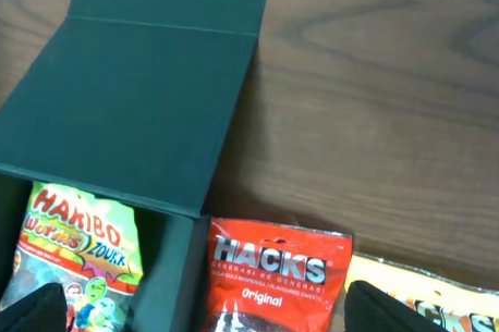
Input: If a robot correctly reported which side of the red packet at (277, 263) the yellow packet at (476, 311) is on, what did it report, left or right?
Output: Right.
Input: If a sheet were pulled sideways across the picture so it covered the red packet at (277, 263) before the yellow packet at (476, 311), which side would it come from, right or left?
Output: Left.
